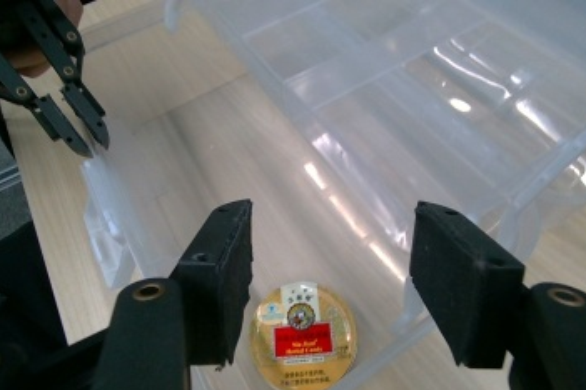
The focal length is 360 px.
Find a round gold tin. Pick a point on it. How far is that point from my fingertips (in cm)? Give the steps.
Where the fingertips would meet: at (325, 228), depth ≈ 11.2 cm
Round gold tin: at (303, 327), depth ≈ 23.2 cm
Forward = object depth − fingertip depth = 23.2 − 11.2 = 12.0 cm
Right of the fingertips ≈ -0.5 cm
Down from the fingertips ≈ 7.3 cm
Distance = √(forward² + right² + down²) = √(12.0² + (-0.5)² + 7.3²) = 14.1 cm
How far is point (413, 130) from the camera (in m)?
0.341
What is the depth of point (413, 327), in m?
0.254
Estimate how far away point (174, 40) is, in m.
0.445
